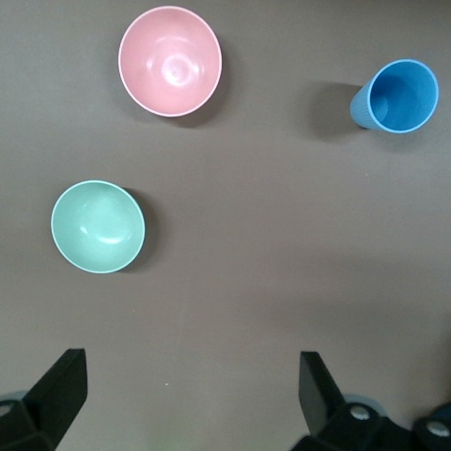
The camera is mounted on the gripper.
The estimated distance from the pink bowl seen at (168, 55) to the green bowl seen at (98, 223) is 10.6 in.
The real-world width of the green bowl seen at (98, 223) is close to 5.2 in.
The pink bowl seen at (168, 55) measures 5.4 in across.
